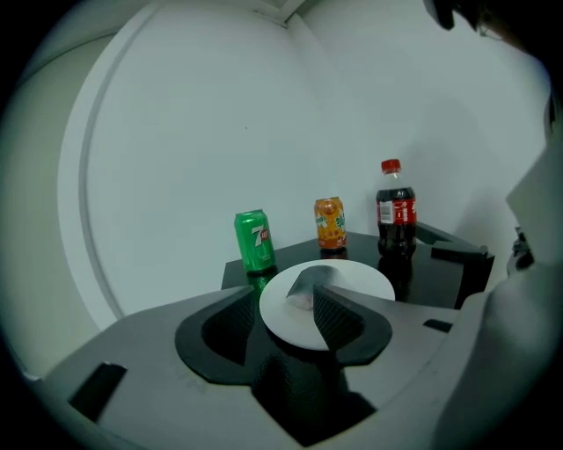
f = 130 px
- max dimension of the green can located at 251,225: 113 mm
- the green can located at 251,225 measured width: 60 mm
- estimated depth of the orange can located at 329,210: 266 mm
